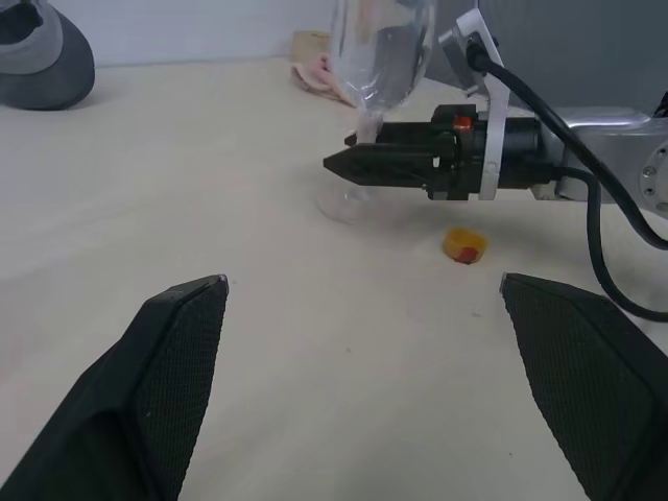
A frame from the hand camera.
* **measured depth of the point at x=613, y=176:** 23.9 cm
* **straight-line distance the point at x=58, y=95 to the point at x=567, y=438:** 51.0 cm
* **closest between the point at x=406, y=48 and the point at x=58, y=95:** the point at x=406, y=48
* **the point at x=342, y=157 vs the point at x=598, y=435 nearer:** the point at x=598, y=435
